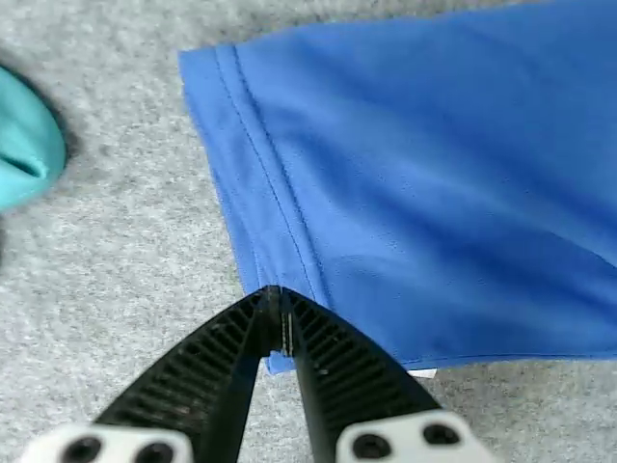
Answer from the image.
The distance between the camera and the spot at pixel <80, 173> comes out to 6.4 inches.
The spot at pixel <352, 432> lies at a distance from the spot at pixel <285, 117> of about 4.1 inches.
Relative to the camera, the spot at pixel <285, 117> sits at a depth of 5.9 inches.
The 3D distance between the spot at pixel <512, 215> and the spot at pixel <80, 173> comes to 6.5 inches.
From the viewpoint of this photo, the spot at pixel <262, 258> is 7.0 inches away.
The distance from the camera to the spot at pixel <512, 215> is 6.7 inches.
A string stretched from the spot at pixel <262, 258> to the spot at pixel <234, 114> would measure 2.3 inches.
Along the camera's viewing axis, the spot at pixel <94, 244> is 7.1 inches out.
